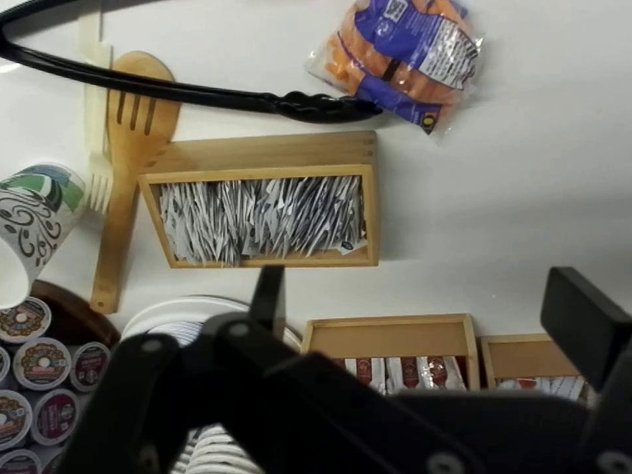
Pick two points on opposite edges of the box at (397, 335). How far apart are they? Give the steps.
Physical size ≈ 15.4 cm
Opposite edges: (324, 319), (477, 353)
Apparent size = sqrt((477 - 324)^2 + (353 - 319)^2) = 157 px
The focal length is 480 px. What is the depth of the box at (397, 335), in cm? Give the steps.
Depth = focal length * physical size / apparent size = 480 * 15.4 / 157 = 47.1 cm
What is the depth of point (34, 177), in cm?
40.5
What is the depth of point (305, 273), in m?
0.473
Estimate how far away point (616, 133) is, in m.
0.356
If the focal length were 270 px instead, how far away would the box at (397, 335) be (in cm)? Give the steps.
Depth = focal length * physical size / apparent size = 270 * 15.4 / 157 = 26.5 cm
